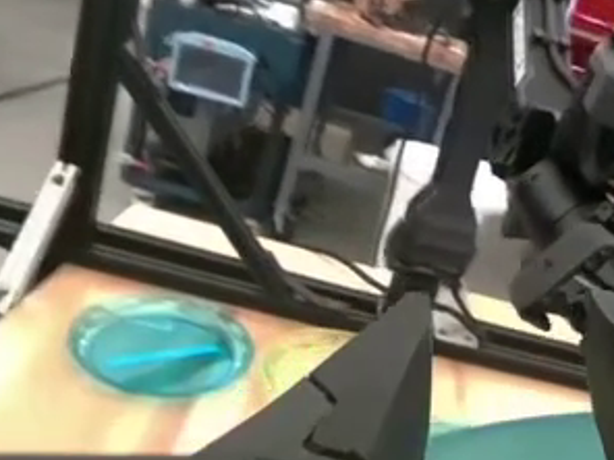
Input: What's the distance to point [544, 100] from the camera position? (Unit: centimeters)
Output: Around 44.8 cm.
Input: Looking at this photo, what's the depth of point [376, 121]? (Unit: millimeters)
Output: Around 3428 mm.
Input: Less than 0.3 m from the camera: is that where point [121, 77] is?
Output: Nope.
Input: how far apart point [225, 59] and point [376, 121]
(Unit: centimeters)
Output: Around 106.3 cm.
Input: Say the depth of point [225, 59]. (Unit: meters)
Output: Around 2.593 m.
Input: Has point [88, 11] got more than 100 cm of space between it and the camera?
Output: Nope.
